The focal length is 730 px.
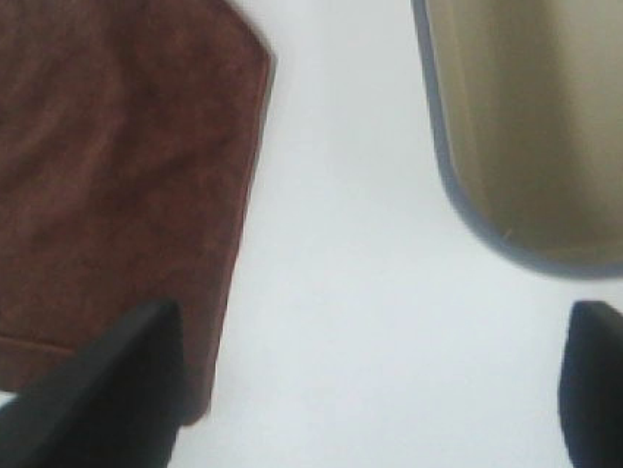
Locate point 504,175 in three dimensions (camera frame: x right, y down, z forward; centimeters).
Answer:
(10.9, -3.3, 40.5)

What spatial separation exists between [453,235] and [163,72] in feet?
0.64

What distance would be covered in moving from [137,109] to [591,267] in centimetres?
27.6

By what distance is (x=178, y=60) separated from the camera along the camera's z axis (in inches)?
17.20

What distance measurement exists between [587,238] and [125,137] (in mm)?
273

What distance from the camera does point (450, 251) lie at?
404 millimetres

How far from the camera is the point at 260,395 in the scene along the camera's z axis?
0.43m

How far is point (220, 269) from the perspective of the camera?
0.43 meters

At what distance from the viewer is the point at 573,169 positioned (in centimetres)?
39.8

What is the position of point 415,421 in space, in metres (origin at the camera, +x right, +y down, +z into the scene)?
(0.057, 0.101, 0.407)

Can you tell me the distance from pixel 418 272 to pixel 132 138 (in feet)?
0.61

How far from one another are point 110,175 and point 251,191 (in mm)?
86

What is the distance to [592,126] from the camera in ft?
1.30

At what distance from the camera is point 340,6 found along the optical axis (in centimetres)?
41.7

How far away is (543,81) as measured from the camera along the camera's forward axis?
0.40m

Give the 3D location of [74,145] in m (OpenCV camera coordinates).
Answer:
(-0.142, -0.053, 0.452)

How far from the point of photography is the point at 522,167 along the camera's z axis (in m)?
0.40

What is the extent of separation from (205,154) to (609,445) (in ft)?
1.16
